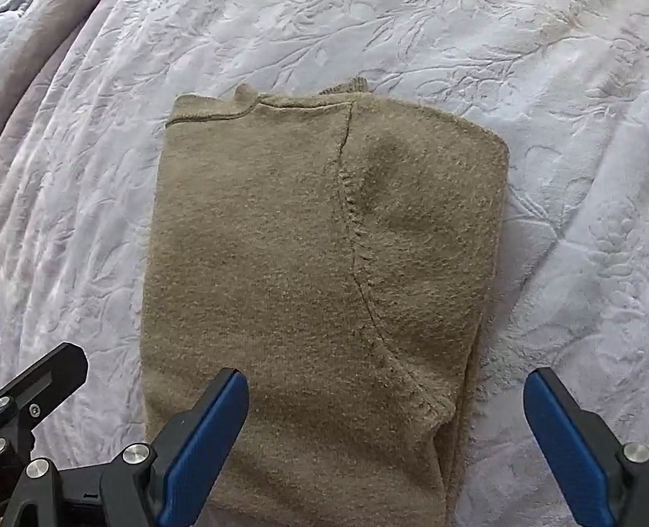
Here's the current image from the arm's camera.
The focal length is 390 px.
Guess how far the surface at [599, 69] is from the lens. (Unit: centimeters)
20.5
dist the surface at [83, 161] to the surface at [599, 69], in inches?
17.1
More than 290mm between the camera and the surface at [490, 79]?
No
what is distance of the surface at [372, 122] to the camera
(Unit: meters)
0.207
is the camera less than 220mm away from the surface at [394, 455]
Yes
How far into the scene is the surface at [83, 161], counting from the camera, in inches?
11.7
